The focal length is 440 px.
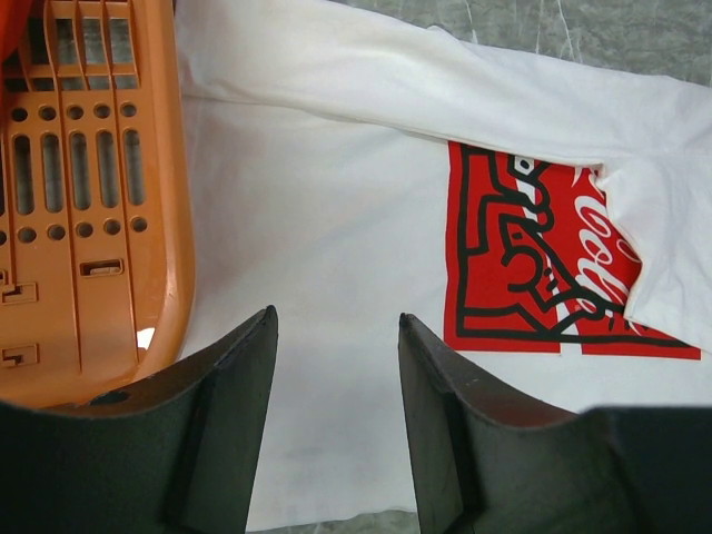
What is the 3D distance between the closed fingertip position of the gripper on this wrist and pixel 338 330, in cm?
17.1

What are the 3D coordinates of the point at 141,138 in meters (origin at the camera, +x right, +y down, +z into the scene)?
(-0.140, -0.087, 0.286)

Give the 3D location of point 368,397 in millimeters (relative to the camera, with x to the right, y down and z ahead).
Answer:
(11, 93, 318)

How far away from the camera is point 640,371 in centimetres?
37.4

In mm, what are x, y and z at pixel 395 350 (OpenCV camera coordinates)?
(31, 61, 327)

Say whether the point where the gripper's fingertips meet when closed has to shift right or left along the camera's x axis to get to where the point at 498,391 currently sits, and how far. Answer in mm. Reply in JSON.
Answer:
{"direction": "right", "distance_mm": 33}

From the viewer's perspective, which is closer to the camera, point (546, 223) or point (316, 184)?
point (316, 184)

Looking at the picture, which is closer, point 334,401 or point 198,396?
point 198,396

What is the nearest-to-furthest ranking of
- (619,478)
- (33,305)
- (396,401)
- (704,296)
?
(619,478) → (33,305) → (396,401) → (704,296)

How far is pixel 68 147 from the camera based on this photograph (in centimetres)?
27.6

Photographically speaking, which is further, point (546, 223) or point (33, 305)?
point (546, 223)

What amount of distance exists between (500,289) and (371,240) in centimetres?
11.4

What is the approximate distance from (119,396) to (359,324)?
0.252 m

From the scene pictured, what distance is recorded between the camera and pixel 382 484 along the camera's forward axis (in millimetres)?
312

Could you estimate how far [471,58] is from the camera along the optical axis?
34.9 cm

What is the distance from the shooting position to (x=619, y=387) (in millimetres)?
367

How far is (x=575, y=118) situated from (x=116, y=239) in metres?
0.379

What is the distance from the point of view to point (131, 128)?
0.284 metres

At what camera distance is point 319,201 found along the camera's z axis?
325mm

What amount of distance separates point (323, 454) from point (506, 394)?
0.834 ft

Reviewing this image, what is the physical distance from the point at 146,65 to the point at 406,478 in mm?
340

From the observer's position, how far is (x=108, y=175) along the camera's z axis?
28.2cm

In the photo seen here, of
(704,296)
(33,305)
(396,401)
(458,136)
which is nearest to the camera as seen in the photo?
(33,305)

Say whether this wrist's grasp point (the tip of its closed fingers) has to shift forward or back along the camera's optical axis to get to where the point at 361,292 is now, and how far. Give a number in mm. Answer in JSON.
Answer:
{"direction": "forward", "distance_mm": 176}

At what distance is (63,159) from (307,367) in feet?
0.684

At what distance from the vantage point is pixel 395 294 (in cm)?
33.1

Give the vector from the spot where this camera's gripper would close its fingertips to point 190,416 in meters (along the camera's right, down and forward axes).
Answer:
(-0.022, 0.007, -0.075)
